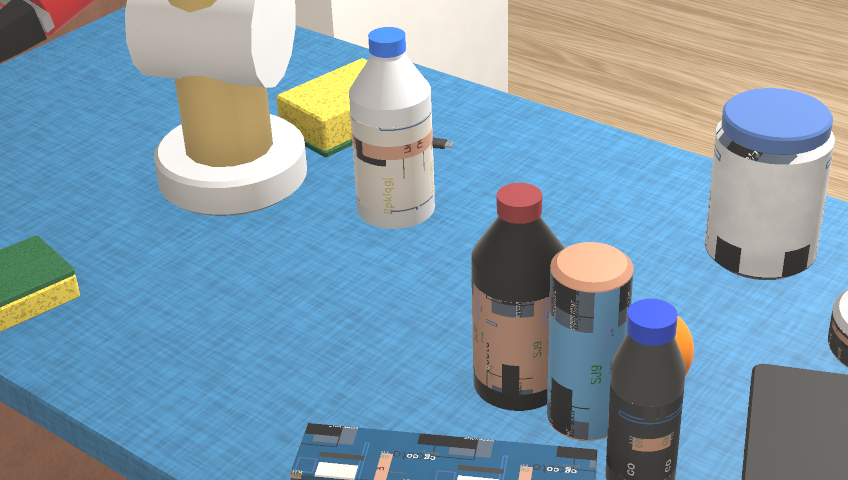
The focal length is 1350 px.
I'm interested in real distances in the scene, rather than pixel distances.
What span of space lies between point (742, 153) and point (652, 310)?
9.59 inches

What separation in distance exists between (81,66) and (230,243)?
0.395 metres

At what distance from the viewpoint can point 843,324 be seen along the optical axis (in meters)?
0.965

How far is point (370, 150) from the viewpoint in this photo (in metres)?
1.109

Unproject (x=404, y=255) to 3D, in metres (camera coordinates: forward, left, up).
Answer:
(1.114, 0.016, -0.013)

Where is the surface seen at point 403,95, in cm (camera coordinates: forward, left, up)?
(108.5, 1.6, 11.6)

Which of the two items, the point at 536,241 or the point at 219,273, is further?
the point at 219,273

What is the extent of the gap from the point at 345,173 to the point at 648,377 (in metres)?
0.478

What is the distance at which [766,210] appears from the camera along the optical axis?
3.365 feet

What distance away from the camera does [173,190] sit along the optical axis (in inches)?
46.21

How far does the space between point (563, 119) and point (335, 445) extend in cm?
52.6

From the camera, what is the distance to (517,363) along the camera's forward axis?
3.037 feet

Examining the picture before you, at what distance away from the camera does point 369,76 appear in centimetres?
108.8

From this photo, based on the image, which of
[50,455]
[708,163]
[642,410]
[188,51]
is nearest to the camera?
[642,410]

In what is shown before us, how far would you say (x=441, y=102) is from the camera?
1331 millimetres

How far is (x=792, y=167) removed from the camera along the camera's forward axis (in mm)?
1003

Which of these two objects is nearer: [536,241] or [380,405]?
[536,241]
